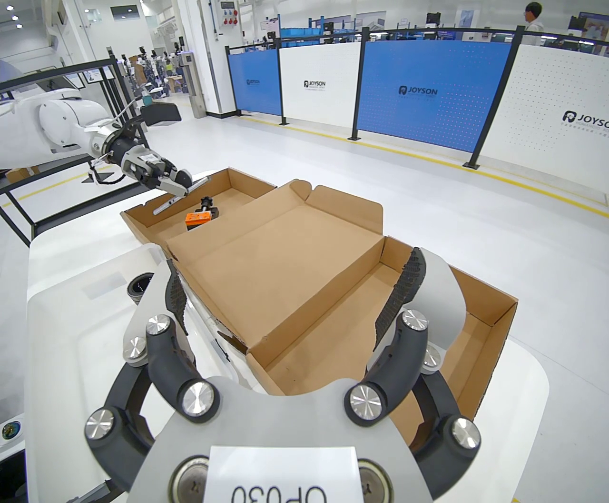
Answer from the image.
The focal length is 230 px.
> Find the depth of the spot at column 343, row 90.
About 295.9 cm.
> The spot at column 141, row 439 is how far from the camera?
Roughly 6.4 cm from the viewpoint.
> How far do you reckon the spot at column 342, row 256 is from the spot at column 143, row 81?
Straight line: 660.7 cm.
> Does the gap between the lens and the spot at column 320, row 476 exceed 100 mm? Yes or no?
no
